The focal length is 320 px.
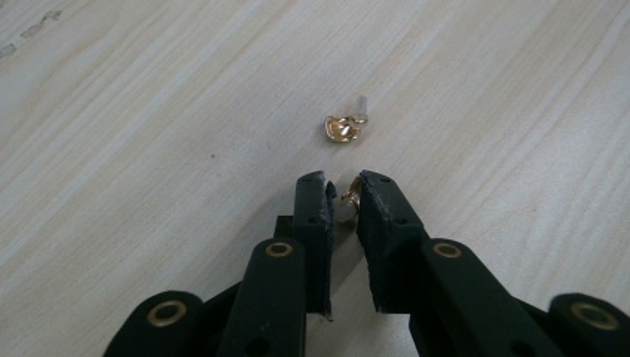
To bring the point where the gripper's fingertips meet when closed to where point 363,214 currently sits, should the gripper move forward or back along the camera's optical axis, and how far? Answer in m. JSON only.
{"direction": "back", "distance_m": 0.023}

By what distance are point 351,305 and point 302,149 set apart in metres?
0.057

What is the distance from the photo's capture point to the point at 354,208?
95 millimetres

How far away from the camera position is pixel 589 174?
0.381 feet

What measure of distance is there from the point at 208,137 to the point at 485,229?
106 millimetres

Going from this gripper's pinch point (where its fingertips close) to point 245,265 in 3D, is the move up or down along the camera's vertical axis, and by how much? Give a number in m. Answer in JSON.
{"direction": "down", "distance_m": 0.023}

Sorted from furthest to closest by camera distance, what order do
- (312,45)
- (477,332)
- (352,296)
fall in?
(312,45) > (352,296) > (477,332)

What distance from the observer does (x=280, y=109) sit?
124 millimetres

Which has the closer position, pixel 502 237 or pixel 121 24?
pixel 502 237

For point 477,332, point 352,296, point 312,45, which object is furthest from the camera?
point 312,45

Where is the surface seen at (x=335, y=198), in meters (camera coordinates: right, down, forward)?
(0.006, 0.006, 0.097)

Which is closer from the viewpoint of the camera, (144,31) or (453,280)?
(453,280)

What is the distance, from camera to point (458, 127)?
0.121 m

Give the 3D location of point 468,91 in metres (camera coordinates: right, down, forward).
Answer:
(0.059, -0.034, 0.124)

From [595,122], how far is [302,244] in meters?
0.124

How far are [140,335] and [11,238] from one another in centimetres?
10.4

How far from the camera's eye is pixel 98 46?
0.432ft

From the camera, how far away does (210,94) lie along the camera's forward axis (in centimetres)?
12.6

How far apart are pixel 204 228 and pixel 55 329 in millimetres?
59

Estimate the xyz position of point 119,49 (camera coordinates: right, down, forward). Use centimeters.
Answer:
(-8.0, -5.3, 13.1)

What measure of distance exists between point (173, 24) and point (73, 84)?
0.046 m

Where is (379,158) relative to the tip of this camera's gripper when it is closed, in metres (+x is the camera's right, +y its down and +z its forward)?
(0.014, -0.015, 0.006)

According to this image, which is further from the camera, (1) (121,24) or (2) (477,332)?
(1) (121,24)

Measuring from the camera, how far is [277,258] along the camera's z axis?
6.8 centimetres

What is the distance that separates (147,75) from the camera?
129 mm

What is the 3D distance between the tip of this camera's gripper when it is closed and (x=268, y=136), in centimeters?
3.7

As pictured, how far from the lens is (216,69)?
0.422ft
